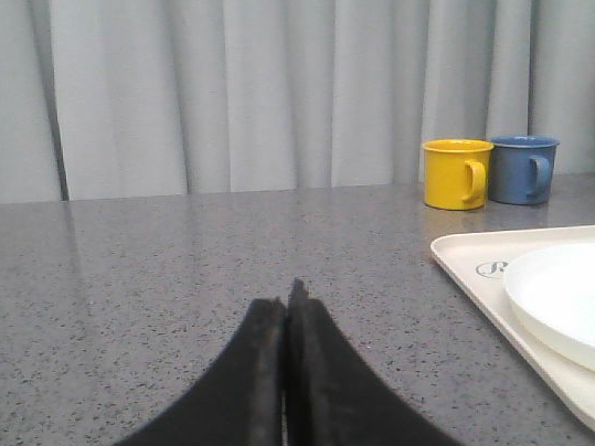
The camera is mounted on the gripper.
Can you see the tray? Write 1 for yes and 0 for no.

1

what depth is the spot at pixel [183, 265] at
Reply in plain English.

From where the picture was taken, the spot at pixel [183, 265] is about 46.8 cm away.

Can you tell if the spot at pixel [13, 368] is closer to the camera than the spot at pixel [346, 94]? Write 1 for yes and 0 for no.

1

